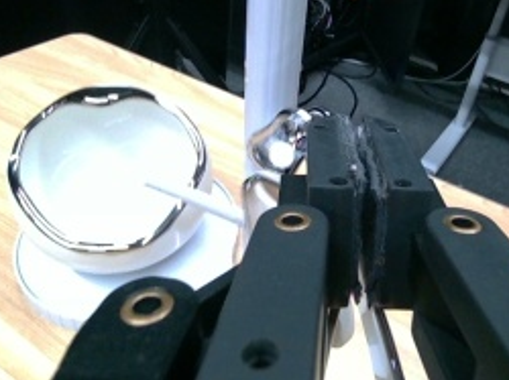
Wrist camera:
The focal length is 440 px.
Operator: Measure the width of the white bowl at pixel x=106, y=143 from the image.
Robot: The width of the white bowl at pixel x=106, y=143 is 12.4 cm.
